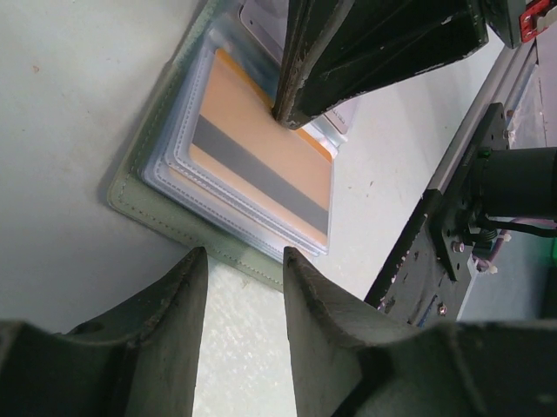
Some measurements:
Could you check if the spot at (186, 145) is closer to the camera than 28 centimeters?
Options: No | Yes
Yes

In terms of distance from the camera, does the spot at (503, 161) exceed the spot at (252, 30)?
Options: Yes | No
Yes

Of the spot at (232, 62) and the spot at (545, 132), which is a longer way from the camera?
Options: the spot at (232, 62) | the spot at (545, 132)
the spot at (545, 132)

